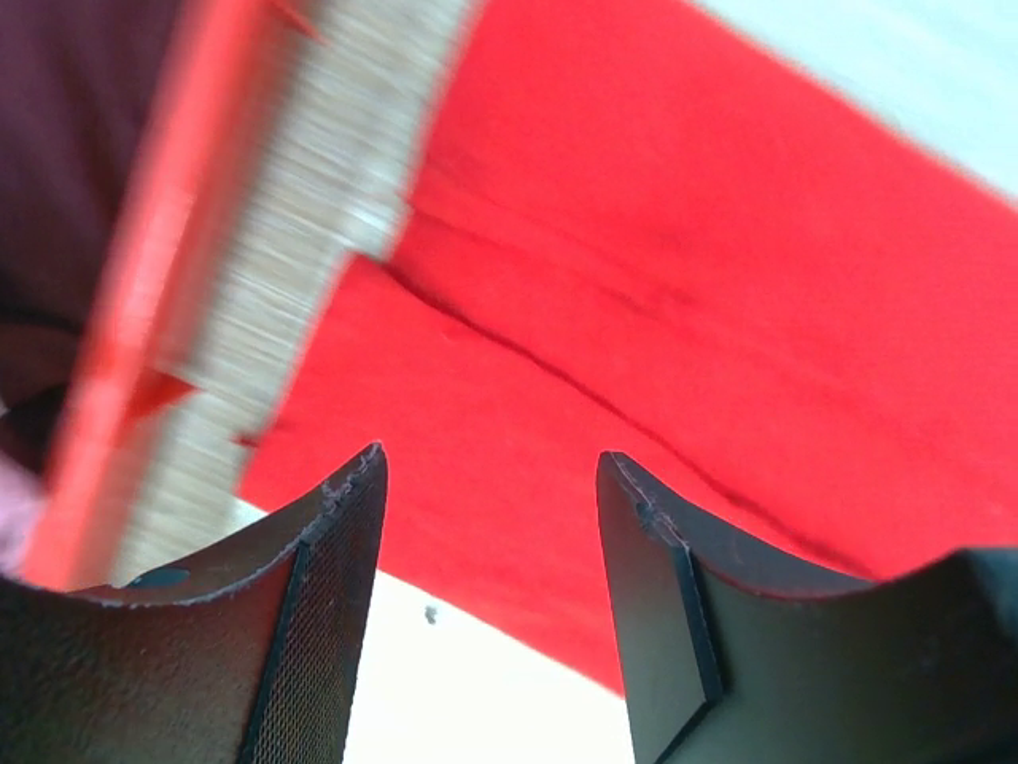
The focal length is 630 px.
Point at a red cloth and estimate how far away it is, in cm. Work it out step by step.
Position in the image: (673, 261)
Opposite edges: (552, 656), (841, 101)
Apparent size = sqrt((841 - 552)**2 + (656 - 101)**2) = 626 px
True size ~ 26.1 cm
Depth = focal length * true size / apparent size = 630 * 26.1 / 626 = 26.3 cm
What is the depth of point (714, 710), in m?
0.07
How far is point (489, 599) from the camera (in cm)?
28.2
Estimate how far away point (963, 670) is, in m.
0.04
